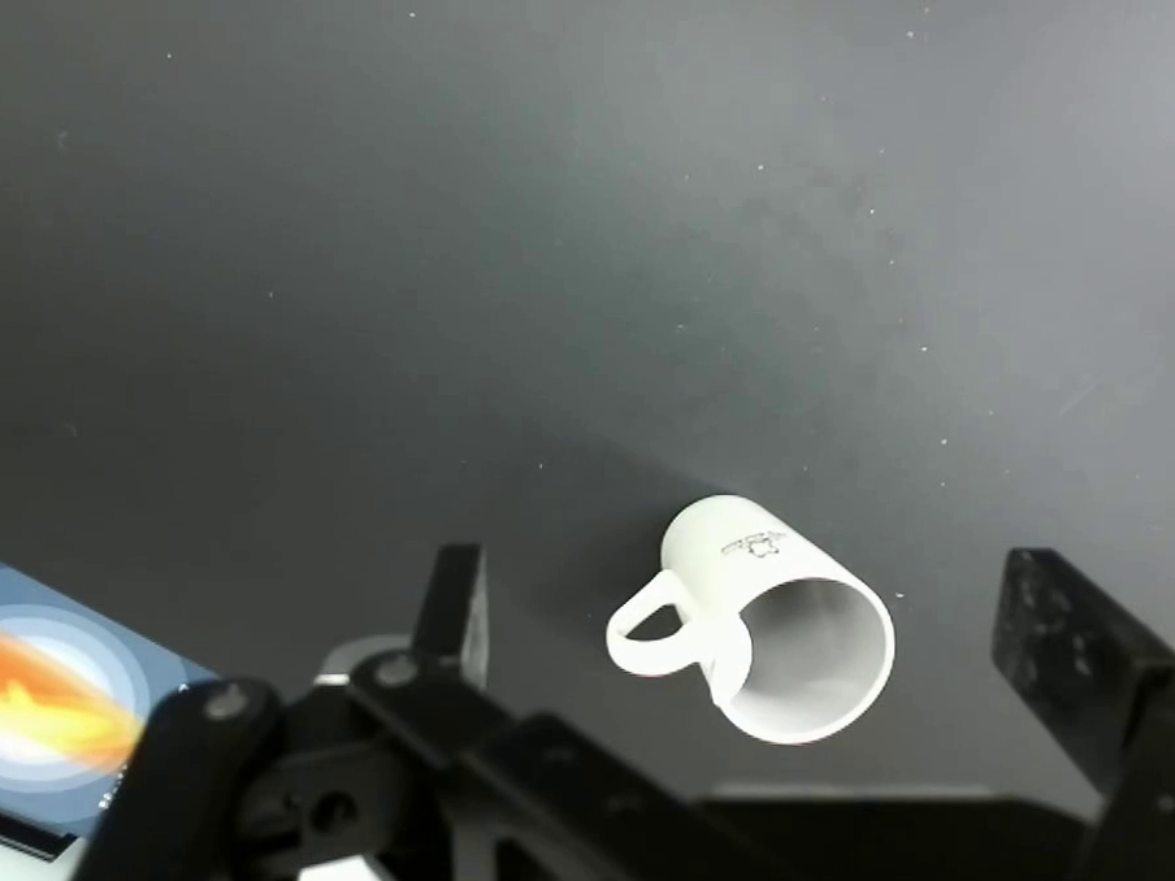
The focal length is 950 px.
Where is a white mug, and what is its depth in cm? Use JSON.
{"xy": [728, 659], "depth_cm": 41.5}
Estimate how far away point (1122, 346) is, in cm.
54.0
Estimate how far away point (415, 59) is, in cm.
44.4
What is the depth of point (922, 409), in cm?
53.3
